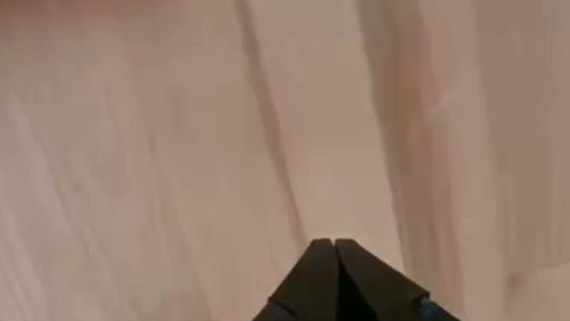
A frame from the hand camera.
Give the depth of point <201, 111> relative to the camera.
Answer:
~19.7 cm
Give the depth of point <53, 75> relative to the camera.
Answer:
~19.1 cm
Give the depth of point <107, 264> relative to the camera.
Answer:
~21.0 cm
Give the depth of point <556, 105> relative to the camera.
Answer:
~20.2 cm
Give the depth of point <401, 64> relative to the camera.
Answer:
~19.6 cm
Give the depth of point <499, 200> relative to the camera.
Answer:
~21.1 cm
